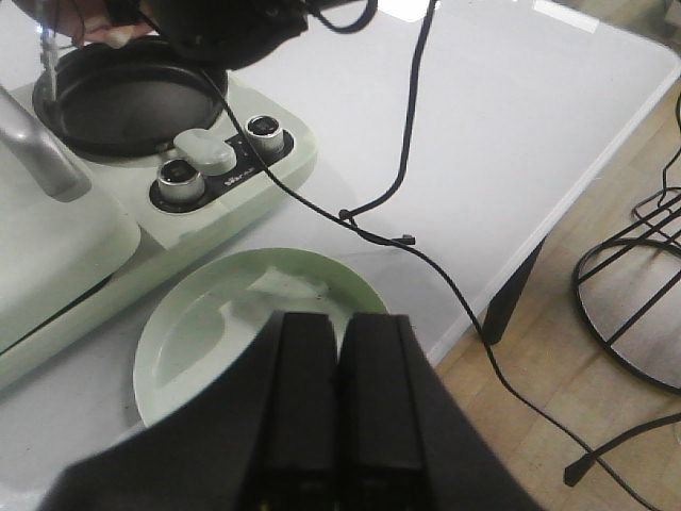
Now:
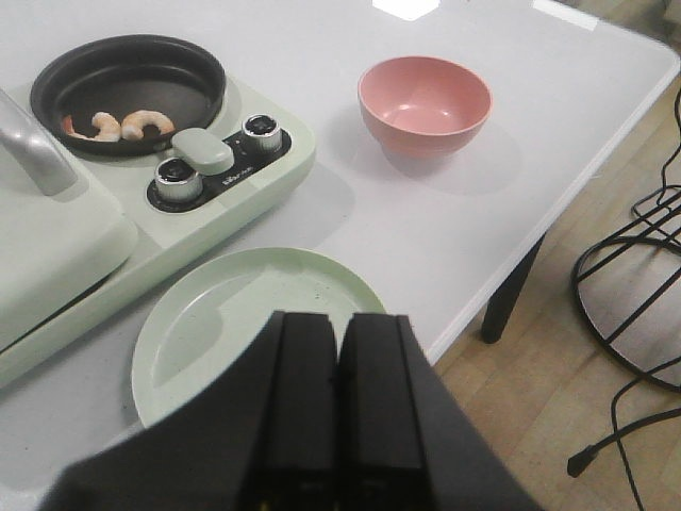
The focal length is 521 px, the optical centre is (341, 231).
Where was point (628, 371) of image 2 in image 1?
[629, 372]
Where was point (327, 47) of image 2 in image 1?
[329, 48]
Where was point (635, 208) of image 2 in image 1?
[636, 210]
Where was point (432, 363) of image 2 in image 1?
[433, 364]
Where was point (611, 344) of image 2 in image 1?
[611, 346]
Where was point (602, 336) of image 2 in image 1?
[603, 338]
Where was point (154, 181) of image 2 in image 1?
[156, 182]
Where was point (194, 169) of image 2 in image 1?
[196, 170]
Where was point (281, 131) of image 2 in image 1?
[283, 132]
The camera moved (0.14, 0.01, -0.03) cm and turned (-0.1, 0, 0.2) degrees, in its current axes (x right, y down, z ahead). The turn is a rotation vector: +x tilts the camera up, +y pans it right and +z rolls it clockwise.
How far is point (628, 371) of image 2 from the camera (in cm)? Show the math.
Same point in image 1: (629, 372)
Lens distortion: small
Without the rotation = (629, 372) rotated by (0.1, 0, -0.2) degrees = (629, 370)
Disparity in x = 629 − 628 = 1 px, too small to triangulate
Estimated depth ≈ 127.9 cm
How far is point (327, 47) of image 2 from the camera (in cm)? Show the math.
Same point in image 1: (329, 48)
Lens distortion: small
Without the rotation = (329, 48) rotated by (0.1, 0, -0.2) degrees = (328, 47)
Disparity in x = 328 − 327 = 1 px, too small to triangulate
Estimated depth ≈ 68.4 cm
